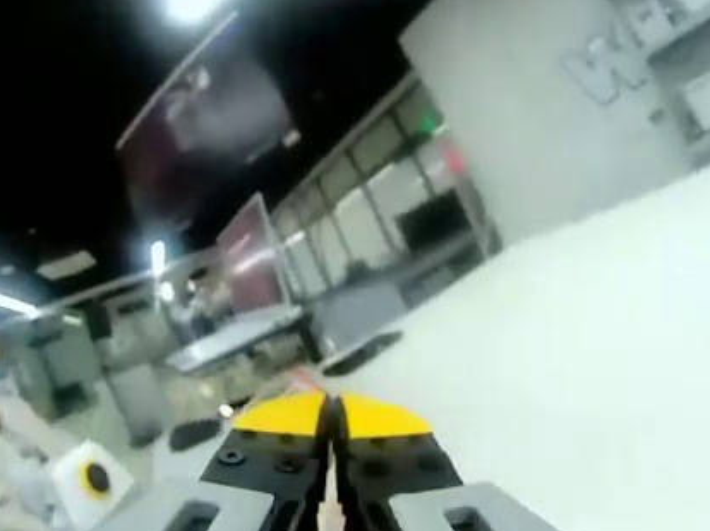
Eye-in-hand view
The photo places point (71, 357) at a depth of 3.58 m.
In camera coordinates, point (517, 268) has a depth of 0.85 m.
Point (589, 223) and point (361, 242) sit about 4.00 m from each other.
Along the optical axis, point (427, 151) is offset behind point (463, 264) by 1.10 m.
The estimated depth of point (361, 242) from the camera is 4.84 m.
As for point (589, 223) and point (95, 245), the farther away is point (95, 245).
